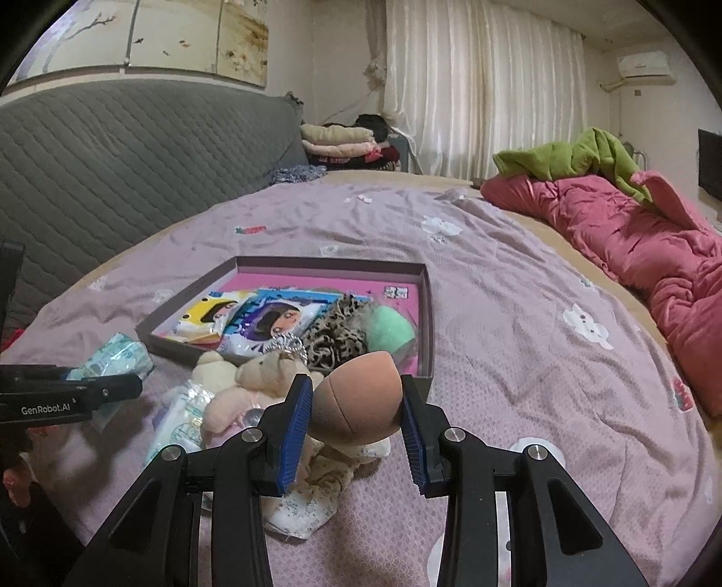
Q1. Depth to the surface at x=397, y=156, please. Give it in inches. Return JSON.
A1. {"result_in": 84.6}

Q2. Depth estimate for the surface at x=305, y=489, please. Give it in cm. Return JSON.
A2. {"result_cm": 13.5}

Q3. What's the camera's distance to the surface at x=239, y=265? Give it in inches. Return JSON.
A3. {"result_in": 16.6}

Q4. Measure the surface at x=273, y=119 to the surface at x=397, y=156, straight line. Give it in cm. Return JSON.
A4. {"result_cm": 124.6}

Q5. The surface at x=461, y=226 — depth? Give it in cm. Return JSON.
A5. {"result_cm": 58.5}

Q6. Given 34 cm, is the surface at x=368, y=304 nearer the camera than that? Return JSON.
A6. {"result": true}

